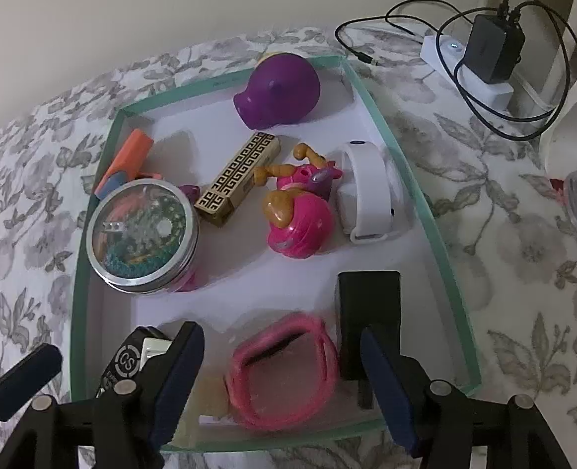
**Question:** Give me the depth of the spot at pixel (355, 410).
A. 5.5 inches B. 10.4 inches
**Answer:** A.

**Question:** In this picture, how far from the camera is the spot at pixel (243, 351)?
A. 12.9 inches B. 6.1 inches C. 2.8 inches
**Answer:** B.

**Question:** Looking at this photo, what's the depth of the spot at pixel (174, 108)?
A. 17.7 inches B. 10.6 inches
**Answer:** B.

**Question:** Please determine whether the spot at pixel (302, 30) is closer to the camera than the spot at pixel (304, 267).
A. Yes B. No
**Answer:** B.

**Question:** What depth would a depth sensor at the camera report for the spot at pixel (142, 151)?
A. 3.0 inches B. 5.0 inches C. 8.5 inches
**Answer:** C.

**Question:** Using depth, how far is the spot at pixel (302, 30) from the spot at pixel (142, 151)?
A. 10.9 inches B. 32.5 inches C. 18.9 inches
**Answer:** A.

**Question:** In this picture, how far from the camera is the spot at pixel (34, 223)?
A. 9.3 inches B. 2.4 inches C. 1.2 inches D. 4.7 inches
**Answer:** A.

